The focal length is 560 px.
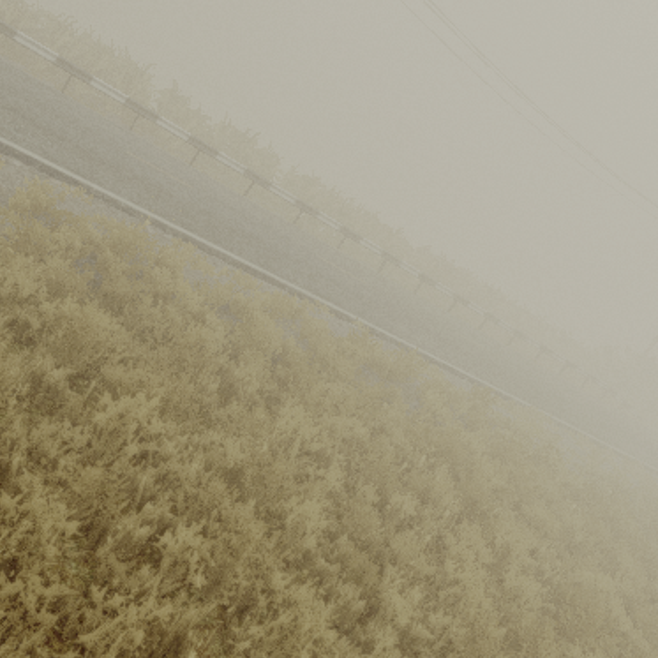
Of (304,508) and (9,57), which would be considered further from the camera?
(9,57)

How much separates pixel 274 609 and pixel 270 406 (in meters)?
3.41

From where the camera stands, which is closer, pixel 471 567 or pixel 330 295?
pixel 471 567

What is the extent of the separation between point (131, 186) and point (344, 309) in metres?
5.40

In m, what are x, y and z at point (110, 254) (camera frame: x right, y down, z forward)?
(-2.98, -1.08, 8.16)

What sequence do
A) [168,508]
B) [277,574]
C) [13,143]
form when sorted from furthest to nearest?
[13,143], [168,508], [277,574]

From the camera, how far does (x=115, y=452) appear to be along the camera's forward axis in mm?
5395

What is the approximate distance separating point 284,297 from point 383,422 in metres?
3.38

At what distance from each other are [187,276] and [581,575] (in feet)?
25.5

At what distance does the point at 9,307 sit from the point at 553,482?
928cm

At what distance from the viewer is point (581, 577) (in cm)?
824

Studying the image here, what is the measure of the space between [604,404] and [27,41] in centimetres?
2725

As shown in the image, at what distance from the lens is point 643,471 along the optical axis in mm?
18653

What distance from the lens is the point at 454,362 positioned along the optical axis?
15665 mm

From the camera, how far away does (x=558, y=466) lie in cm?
1190

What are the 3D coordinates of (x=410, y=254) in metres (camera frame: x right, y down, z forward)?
(4.13, -3.77, 27.60)

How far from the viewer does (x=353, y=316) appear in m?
13.6

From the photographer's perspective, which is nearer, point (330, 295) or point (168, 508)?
point (168, 508)

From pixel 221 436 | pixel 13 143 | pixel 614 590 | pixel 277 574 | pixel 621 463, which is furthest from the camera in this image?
pixel 621 463

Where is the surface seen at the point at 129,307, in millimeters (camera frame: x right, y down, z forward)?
(-2471, -316, 7488)

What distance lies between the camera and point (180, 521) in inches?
195

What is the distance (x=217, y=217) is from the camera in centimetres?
1373
